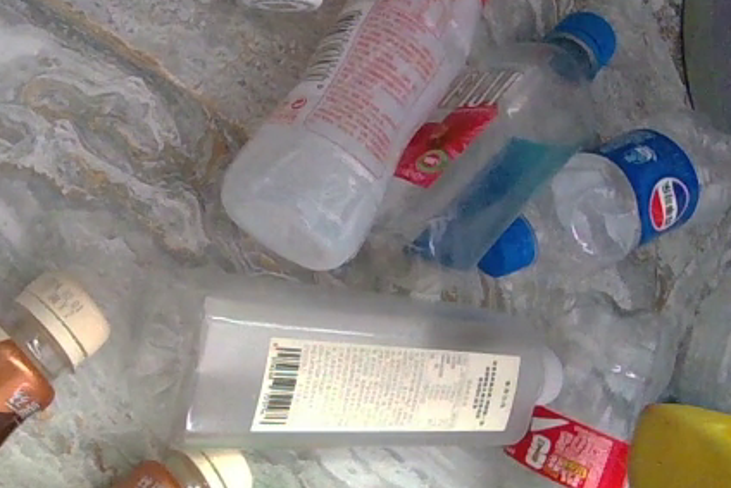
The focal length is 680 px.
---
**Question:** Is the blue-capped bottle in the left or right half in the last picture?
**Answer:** Right

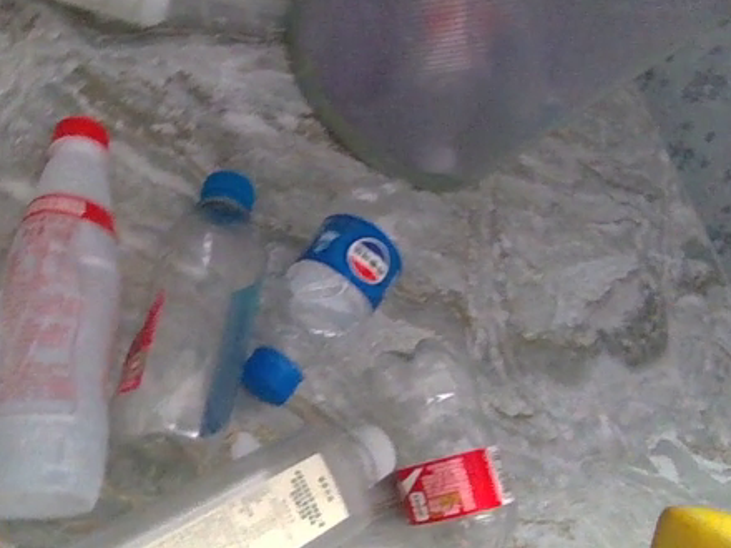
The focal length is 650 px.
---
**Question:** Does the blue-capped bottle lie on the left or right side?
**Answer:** Left

